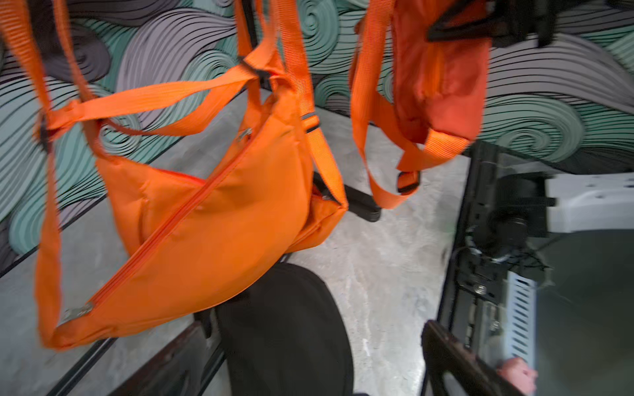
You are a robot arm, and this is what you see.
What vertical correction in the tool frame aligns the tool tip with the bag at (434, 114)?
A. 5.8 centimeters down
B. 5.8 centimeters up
B.
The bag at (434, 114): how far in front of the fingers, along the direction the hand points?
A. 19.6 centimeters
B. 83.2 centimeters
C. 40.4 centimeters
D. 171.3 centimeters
A.
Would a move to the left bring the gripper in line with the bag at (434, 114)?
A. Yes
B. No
B.
